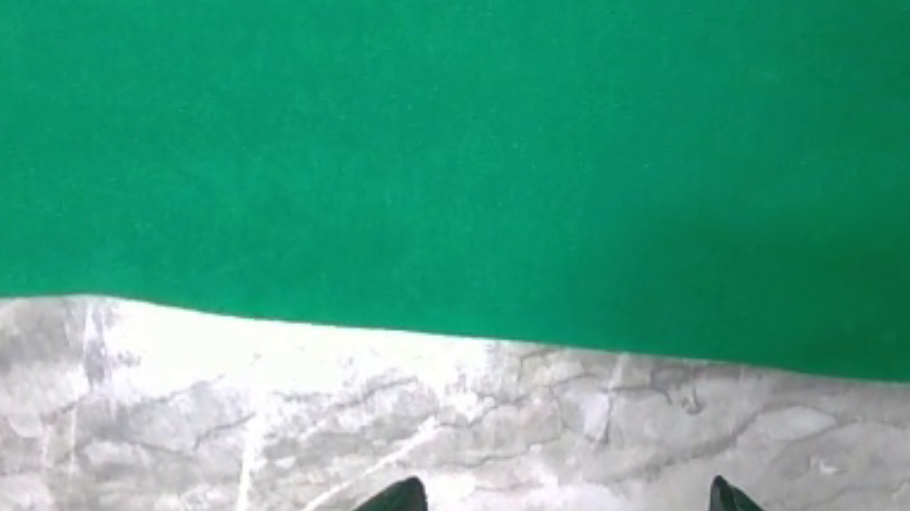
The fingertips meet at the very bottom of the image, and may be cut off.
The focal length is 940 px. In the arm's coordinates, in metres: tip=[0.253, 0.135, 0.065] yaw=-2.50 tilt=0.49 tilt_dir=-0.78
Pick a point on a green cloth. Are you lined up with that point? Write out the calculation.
Green cloth: at (854, 101)
Spot straight below the gripper: (595, 379)
Offset right in the image: about 0.049 m
Offset up in the image: about 0.057 m
Image right, in the arm's axes = (cos(yaw), sin(yaw)) = (cos(-2.50), sin(-2.50)) = (-0.801, -0.598)
Image up, in the arm's axes = (-sin(yaw), cos(yaw)) = (0.598, -0.801)
Move = offset right * image right + offset up * image up = 0.049 * (-0.801, -0.598) + 0.057 * (0.598, -0.801) = (-0.005, -0.075) m
New position = tip + move = (0.253, 0.135) + (-0.005, -0.075) = (0.248, 0.060) m
Distance to move = sqrt((-0.005)^2 + (-0.075)^2) = 0.075 m
Lined up (within 0.02 m)? 0.075 >= 0.02, so no
